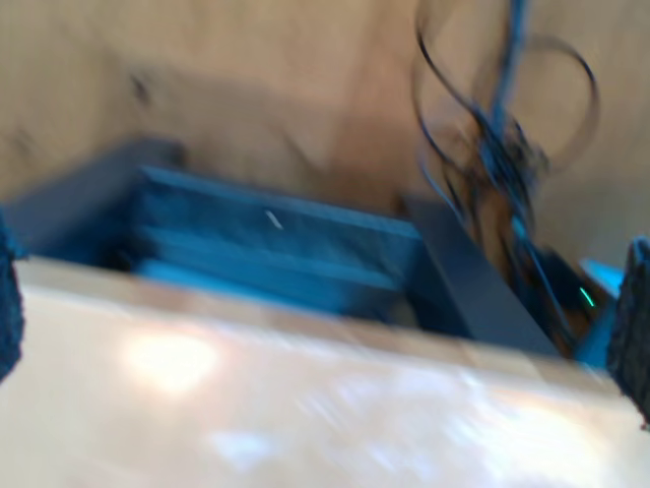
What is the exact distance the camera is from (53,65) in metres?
0.449

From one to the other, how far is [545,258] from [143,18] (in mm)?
360

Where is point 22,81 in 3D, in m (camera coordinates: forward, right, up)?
(0.453, -0.225, 0.116)

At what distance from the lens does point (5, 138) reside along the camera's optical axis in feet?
1.532

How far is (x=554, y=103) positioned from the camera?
468 mm

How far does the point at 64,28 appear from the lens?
0.439 meters

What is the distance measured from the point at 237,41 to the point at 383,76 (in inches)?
4.27

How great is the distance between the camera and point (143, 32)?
44.1 cm

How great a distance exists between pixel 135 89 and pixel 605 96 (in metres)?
0.350

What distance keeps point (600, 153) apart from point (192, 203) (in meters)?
0.313

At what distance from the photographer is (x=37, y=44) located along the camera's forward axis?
44.3 cm

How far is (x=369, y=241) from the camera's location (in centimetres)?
44.0

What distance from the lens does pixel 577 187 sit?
1.616 ft

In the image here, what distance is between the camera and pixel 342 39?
0.445m

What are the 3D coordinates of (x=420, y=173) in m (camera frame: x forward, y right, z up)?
(0.482, 0.069, 0.053)

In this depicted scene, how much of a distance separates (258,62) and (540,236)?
26.1cm

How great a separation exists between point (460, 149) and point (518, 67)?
7.2 centimetres

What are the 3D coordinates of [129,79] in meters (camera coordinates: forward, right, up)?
(0.455, -0.148, 0.118)
